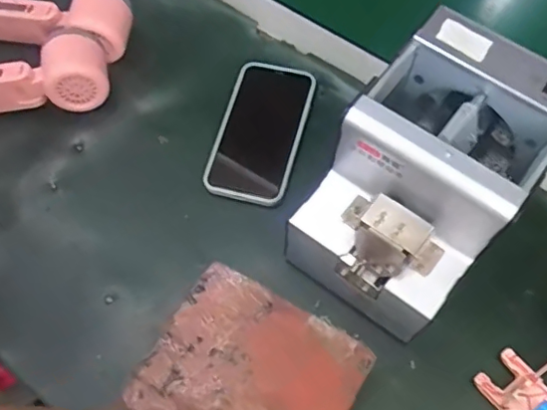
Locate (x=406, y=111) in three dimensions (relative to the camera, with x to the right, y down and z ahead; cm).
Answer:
(10.6, -7.4, 46.0)

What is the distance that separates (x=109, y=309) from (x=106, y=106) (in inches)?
7.62

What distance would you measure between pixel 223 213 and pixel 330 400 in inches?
7.49

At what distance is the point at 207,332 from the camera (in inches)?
16.06

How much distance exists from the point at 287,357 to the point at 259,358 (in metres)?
0.020

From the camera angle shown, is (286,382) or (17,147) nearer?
(286,382)

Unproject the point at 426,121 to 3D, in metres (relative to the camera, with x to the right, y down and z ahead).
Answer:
(0.123, -0.066, 0.463)

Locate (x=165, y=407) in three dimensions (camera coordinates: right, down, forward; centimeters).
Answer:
(-7.7, 14.5, 38.3)

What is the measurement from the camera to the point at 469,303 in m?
0.467

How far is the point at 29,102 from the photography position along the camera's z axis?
20.45 inches

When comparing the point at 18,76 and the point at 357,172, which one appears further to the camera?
the point at 18,76

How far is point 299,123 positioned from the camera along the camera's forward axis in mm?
523

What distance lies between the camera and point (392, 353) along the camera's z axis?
0.441 m

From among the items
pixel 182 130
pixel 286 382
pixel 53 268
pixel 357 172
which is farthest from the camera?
pixel 182 130

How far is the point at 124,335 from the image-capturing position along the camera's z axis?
0.451 metres

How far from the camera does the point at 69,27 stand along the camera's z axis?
52.0cm

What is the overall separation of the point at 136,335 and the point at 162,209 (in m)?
0.113

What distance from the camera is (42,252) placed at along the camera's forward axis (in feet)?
1.565

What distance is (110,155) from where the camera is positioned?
0.502 m

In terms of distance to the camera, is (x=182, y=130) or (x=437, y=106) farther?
(x=182, y=130)

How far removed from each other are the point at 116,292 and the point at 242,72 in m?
0.241

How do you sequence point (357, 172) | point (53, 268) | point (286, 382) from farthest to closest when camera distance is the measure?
1. point (53, 268)
2. point (357, 172)
3. point (286, 382)

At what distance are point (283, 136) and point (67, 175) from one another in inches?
7.88
